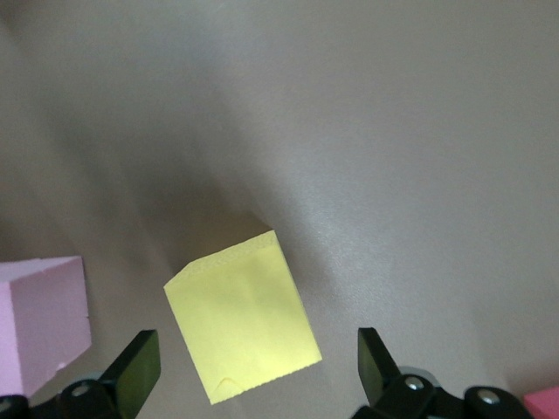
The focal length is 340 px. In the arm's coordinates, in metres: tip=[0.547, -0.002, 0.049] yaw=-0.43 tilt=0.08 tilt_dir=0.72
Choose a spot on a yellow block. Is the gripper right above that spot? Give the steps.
Yellow block: pixel (233, 298)
Going straight down, the gripper lands at: (259, 333)
Gap right in the image ≈ -0.012 m
Gap up in the image ≈ 0.019 m
Image right, in the arm's axes = (cos(yaw), sin(yaw)) = (cos(-0.43), sin(-0.43)) = (0.909, -0.417)
Image up, in the arm's axes = (-sin(yaw), cos(yaw)) = (0.417, 0.909)
Move = gap right · image right + gap up · image up = -0.012 · (0.909, -0.417) + 0.019 · (0.417, 0.909) = (-0.003, 0.022) m
Target = tip + move = (0.547, -0.002) + (-0.003, 0.022) = (0.544, 0.020) m
Distance to move = √((-0.003)² + 0.022²) = 0.022 m
Lined up (within 0.02 m)? 0.022 ≥ 0.02, so no
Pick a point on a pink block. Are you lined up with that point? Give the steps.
Pink block: pixel (45, 333)
Going straight down, the gripper lands at: (259, 333)
Gap right in the image ≈ -0.113 m
Gap up in the image ≈ -0.005 m
Image right, in the arm's axes = (cos(yaw), sin(yaw)) = (cos(-0.43), sin(-0.43)) = (0.909, -0.417)
Image up, in the arm's axes = (-sin(yaw), cos(yaw)) = (0.417, 0.909)
Move = gap right · image right + gap up · image up = -0.113 · (0.909, -0.417) + (-0.005) · (0.417, 0.909) = (-0.105, 0.043) m
Target = tip + move = (0.547, -0.002) + (-0.105, 0.043) = (0.442, 0.041) m
Distance to move = √((-0.105)² + 0.043²) = 0.113 m
Lined up (within 0.02 m)? 0.113 ≥ 0.02, so no
